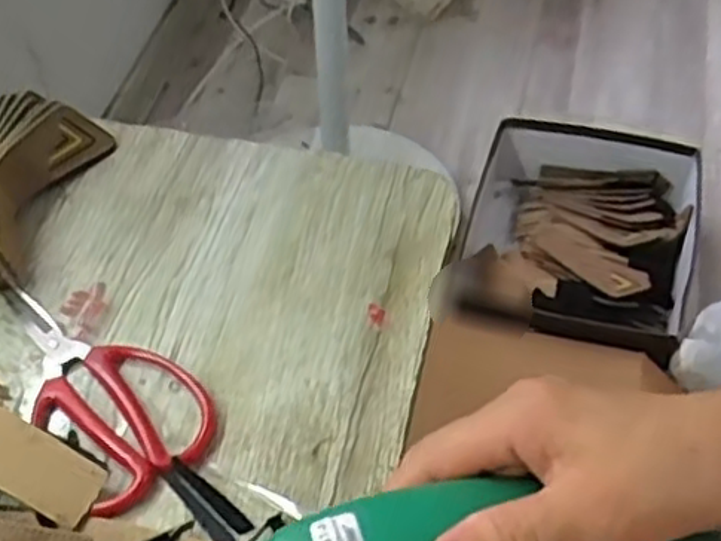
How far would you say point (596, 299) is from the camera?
3.697 feet

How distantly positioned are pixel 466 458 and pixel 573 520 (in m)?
0.047

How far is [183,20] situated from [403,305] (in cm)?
125.2

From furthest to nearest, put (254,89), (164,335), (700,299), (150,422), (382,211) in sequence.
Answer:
1. (254,89)
2. (700,299)
3. (382,211)
4. (164,335)
5. (150,422)

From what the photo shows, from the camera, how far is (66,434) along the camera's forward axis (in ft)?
1.623

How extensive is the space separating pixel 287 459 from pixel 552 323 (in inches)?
25.85

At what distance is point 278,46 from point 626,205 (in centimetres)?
64.6

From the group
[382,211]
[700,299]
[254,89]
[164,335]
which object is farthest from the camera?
[254,89]

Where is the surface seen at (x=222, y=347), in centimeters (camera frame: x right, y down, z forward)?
(-8.4, 4.7, 53.4)

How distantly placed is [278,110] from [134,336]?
1003 millimetres

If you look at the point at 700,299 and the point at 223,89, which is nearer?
the point at 700,299

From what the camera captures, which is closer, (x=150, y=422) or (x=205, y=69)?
(x=150, y=422)

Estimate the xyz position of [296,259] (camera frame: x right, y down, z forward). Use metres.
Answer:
(-0.042, -0.007, 0.575)

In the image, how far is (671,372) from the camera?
106.4cm

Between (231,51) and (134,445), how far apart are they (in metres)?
1.239

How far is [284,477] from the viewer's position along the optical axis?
1.551 feet

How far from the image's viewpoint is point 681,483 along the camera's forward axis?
286 millimetres

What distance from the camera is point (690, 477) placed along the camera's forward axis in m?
0.287

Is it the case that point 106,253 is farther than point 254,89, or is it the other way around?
point 254,89

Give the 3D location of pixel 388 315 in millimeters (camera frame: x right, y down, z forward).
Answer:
(17, 28, 547)

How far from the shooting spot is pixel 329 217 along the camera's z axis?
1.960 ft

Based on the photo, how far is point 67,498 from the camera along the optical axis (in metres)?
0.453

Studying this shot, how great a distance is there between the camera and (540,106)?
1.501 meters
